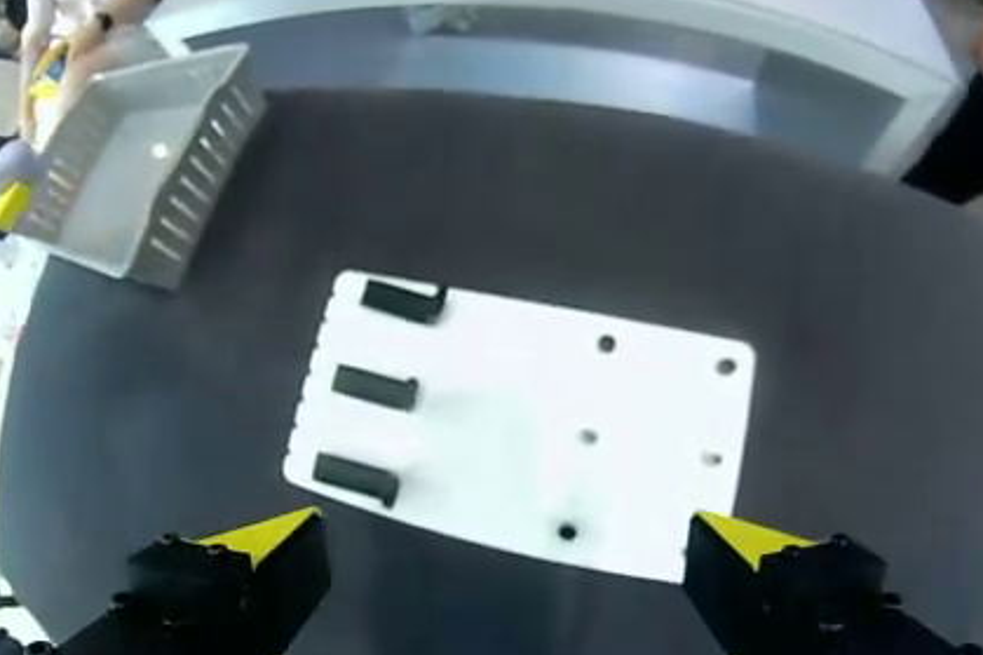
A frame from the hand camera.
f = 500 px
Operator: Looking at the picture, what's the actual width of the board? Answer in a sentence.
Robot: From the image, the width of the board is estimated at 15.9 cm.
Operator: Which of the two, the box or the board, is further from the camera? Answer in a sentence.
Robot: Given the box and the board, the farther one from the lens is the box.
